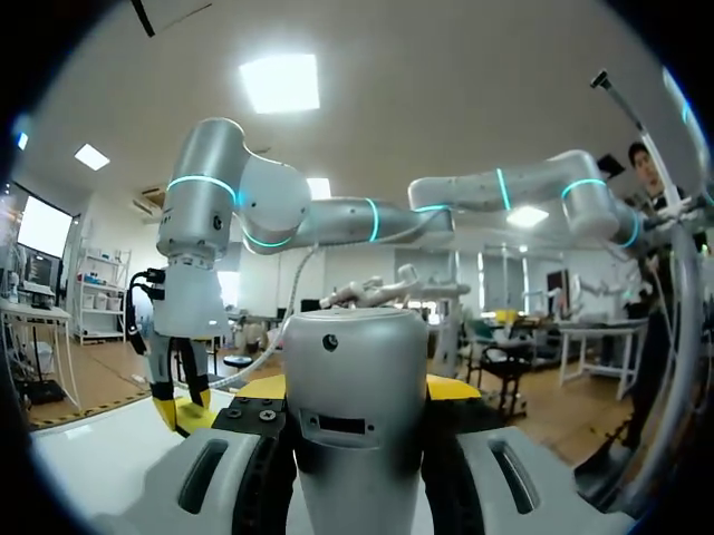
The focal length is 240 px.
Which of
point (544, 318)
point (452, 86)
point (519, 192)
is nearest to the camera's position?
point (519, 192)

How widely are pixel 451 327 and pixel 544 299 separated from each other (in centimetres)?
385.1

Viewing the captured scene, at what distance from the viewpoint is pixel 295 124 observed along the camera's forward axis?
1851 mm

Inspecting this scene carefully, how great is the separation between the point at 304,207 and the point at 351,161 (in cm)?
249.4

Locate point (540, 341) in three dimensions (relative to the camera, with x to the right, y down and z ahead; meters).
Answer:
(3.231, 1.201, 3.273)

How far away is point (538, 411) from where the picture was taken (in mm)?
1472

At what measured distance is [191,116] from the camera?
1408 mm

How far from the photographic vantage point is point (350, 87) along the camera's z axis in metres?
1.445

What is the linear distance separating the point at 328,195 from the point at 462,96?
230.8 centimetres

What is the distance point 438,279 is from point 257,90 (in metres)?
2.205

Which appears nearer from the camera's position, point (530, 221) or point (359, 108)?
point (359, 108)

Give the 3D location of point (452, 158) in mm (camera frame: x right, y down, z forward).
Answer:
(1019, -1322, 2306)

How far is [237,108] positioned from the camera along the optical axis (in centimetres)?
150.3

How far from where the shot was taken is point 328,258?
470.1cm

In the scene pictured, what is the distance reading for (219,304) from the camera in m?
0.223

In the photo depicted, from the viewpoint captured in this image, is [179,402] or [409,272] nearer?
[179,402]

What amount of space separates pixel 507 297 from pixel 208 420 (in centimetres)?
497.8

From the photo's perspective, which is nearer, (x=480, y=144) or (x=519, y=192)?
(x=519, y=192)

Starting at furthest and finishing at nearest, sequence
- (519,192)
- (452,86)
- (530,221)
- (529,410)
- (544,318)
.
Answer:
(530,221) → (544,318) → (529,410) → (452,86) → (519,192)

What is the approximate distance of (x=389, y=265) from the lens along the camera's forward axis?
188.81 inches

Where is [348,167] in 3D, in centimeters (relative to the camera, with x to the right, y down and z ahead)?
(-16.3, -129.3, 262.6)

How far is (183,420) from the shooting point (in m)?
0.178

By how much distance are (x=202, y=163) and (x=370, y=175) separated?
281.9cm
